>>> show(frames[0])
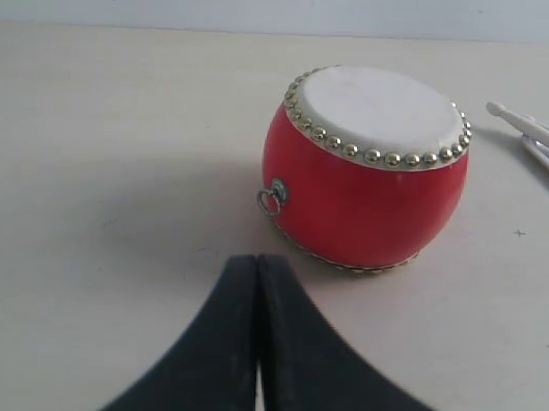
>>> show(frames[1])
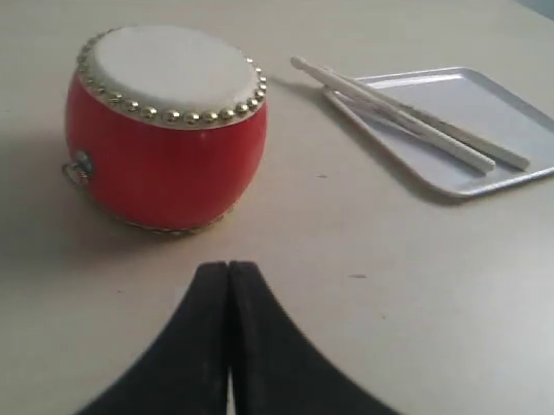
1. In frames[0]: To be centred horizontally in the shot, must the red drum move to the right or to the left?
left
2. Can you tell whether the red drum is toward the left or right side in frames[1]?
left
